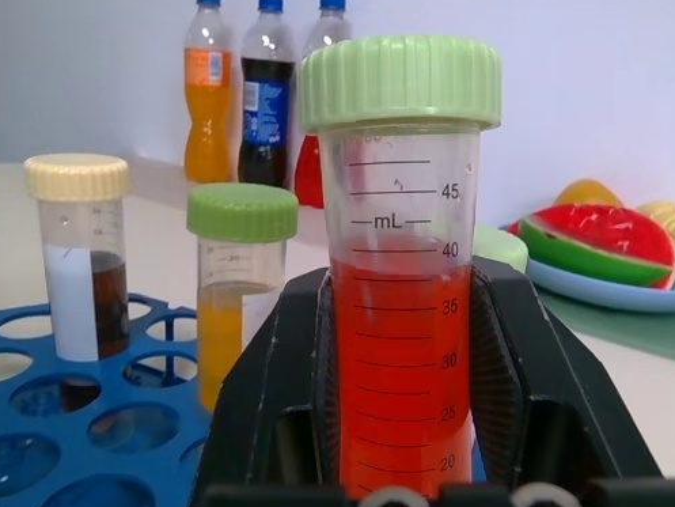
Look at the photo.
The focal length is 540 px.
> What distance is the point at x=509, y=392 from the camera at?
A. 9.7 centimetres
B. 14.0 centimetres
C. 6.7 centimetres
C.
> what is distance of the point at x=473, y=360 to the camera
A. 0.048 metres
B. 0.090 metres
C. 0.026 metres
B.
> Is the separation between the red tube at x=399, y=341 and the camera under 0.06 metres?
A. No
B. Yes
A.
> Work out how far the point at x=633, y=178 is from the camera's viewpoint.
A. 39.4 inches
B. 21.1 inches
B.
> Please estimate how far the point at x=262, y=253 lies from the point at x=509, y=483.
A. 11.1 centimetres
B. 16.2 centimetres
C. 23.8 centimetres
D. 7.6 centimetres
A.
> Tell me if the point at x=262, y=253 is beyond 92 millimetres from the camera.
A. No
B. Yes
B.
